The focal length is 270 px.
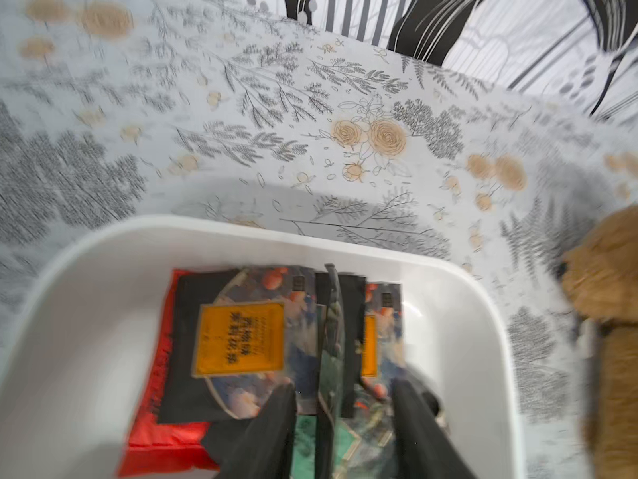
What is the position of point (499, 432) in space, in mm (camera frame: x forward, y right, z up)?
(149, 106, -105)

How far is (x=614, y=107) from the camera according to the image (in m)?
0.332

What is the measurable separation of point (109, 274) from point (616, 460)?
1.215ft

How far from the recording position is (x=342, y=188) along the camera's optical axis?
0.238m

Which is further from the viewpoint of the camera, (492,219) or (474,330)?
(492,219)

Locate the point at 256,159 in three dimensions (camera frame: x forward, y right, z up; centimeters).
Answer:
(23.0, -5.1, 6.2)

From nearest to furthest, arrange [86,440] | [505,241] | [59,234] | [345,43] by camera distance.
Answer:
[86,440]
[59,234]
[505,241]
[345,43]

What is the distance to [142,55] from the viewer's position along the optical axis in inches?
9.29

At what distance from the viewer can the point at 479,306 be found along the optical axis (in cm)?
16.4

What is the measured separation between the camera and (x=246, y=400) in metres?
0.146

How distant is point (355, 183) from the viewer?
0.242 m

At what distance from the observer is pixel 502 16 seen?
26.3cm

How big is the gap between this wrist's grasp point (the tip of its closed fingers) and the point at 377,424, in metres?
0.084

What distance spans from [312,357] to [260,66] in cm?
24.3

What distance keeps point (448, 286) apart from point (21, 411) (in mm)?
218

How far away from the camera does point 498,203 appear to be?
10.62 inches

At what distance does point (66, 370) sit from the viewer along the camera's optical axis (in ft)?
0.449

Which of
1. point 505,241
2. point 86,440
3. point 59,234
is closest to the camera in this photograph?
point 86,440

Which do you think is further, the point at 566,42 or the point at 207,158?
the point at 566,42

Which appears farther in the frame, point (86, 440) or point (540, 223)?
point (540, 223)

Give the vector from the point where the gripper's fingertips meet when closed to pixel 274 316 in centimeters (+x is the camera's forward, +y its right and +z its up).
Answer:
(6.7, -3.3, 0.8)

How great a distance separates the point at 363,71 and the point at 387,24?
0.056 metres

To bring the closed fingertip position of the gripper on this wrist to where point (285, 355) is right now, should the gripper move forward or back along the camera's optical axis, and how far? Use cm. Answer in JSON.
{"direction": "forward", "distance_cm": 5.8}

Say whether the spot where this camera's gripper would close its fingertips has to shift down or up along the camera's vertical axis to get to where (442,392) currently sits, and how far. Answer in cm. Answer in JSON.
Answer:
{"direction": "down", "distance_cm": 5.7}

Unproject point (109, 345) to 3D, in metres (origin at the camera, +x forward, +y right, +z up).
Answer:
(0.161, -0.118, -0.056)

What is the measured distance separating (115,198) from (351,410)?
207mm

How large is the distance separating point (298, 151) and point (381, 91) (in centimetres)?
11.8
